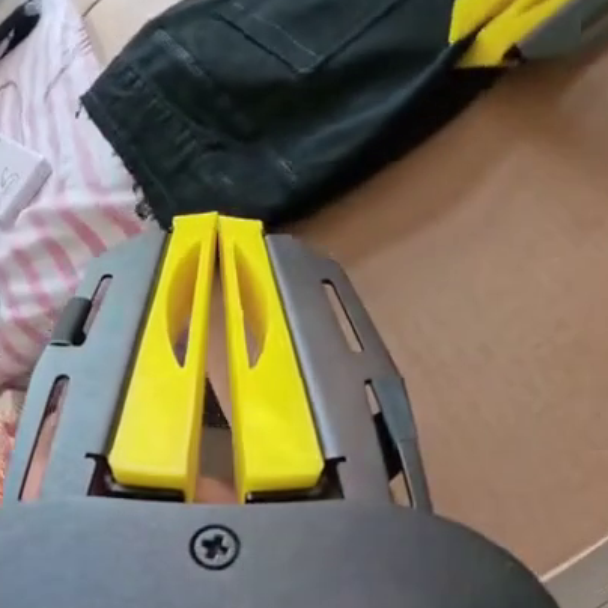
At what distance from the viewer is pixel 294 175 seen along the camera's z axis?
14.87 inches

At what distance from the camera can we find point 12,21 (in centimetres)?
85.8

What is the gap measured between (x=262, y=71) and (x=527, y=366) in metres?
0.384

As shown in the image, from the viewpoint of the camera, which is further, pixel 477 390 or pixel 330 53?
pixel 330 53

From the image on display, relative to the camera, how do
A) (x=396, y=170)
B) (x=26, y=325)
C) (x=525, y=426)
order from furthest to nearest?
(x=26, y=325) > (x=396, y=170) > (x=525, y=426)

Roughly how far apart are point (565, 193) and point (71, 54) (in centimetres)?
95.8

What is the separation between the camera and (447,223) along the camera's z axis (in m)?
0.350

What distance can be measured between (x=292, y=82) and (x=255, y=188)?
0.135 metres

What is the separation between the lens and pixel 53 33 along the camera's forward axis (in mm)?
810

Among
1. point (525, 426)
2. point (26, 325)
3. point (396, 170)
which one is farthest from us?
point (26, 325)

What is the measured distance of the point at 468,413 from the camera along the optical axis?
0.317 metres

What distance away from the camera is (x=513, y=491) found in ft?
0.935

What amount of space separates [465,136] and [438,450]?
0.867ft

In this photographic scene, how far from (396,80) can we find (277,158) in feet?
0.478

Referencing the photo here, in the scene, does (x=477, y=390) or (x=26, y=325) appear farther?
(x=26, y=325)

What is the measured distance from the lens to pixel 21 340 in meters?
0.585

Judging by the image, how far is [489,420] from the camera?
1.024 feet

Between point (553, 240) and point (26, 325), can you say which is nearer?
point (553, 240)

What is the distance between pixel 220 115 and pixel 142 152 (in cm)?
9.8

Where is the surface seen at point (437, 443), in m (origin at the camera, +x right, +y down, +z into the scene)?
(0.106, 0.109, 0.326)

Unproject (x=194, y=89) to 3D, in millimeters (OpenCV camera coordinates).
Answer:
(-119, -245, 431)

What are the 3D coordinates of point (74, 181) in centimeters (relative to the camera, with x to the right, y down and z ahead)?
(-36.3, -19.0, 58.5)

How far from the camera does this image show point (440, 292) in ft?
1.121
